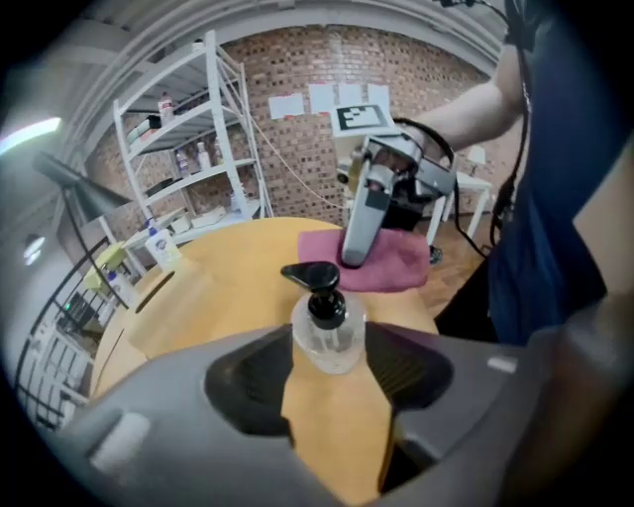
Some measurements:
Which has the larger depth value, the surface at x=364, y=128 or the surface at x=417, y=320?
The surface at x=417, y=320 is farther.
Which has the larger depth value, the surface at x=293, y=225 or the surface at x=198, y=283?
The surface at x=293, y=225 is farther.
Which has the larger depth value, the surface at x=347, y=265 or the surface at x=283, y=316?
The surface at x=283, y=316 is farther.
How far is it from the surface at x=293, y=225 over to the surface at x=379, y=313?
Approximately 41.2 centimeters.
Depth to the surface at x=379, y=313, please.
It's 23.2 centimeters away.
What's the 3D distance the surface at x=198, y=283 to the surface at x=364, y=128?
~40.7 centimeters
Work out how far the surface at x=283, y=316 is from the surface at x=347, y=265.
It's about 17.4 centimeters.
